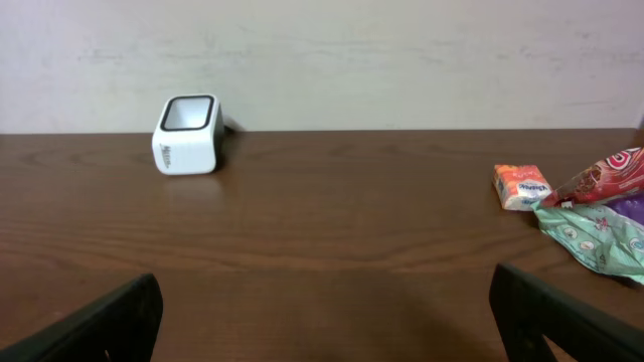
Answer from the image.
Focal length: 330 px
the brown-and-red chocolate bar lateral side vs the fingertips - Right
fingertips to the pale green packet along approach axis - 19.1 cm
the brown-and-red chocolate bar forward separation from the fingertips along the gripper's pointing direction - 21.7 cm
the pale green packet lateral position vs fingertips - Right: 26.9 cm
